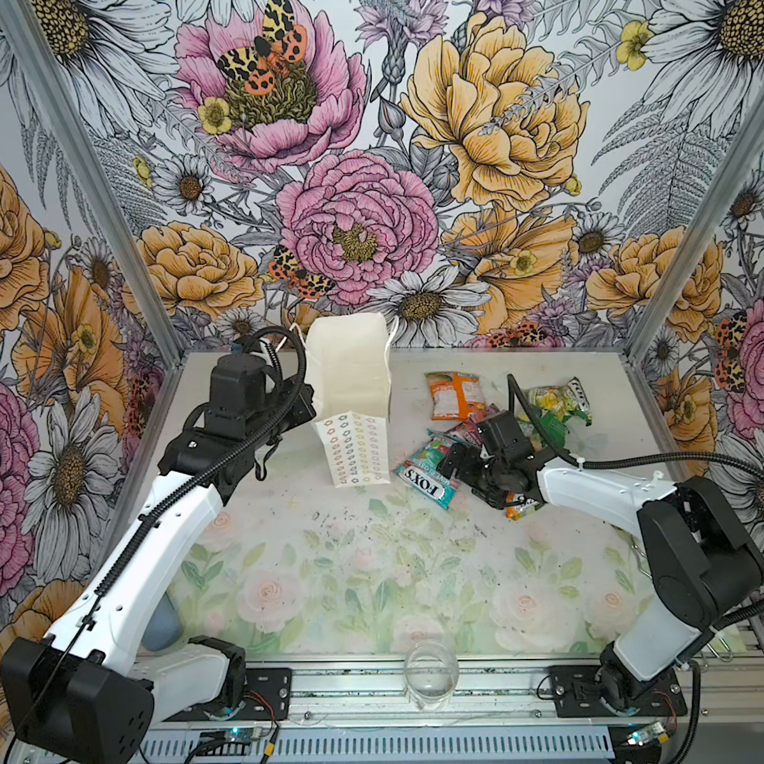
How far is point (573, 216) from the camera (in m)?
1.000
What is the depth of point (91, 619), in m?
0.410
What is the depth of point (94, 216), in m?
0.938
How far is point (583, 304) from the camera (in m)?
1.178
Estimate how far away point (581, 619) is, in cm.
83.2
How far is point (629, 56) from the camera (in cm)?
79.0
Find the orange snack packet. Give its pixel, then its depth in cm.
(454, 395), 111.1 cm
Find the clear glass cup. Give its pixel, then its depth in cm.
(431, 664), 78.6 cm
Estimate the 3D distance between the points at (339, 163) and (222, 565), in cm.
78.1
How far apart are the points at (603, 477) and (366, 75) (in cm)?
73.3
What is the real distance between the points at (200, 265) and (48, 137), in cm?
33.8
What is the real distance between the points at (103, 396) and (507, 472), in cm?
79.4
